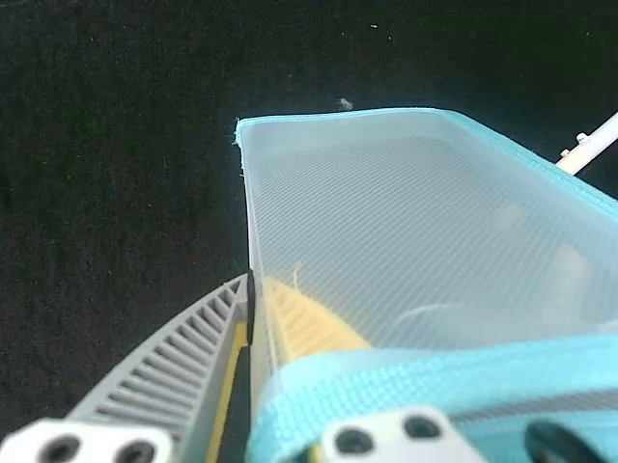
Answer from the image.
Is point 238,270 out past 4 inches from the camera? Answer: yes
How much is the distance from point 41,224 to point 238,270? Answer: approx. 4.5 inches
please estimate depth for point 165,81 Answer: approx. 9.5 inches
Would you say point 386,45 sits under 20 inches away from the camera? Answer: yes
Depth of point 149,209 from the viewer? Answer: approx. 9.9 inches
Tell me the distance between the camera and point 189,131. Answer: approx. 9.7 inches
If I'm looking through this camera, how far away is point 375,100? Answer: approx. 9.8 inches
is point 41,224 further away than 20 inches from cam Answer: no
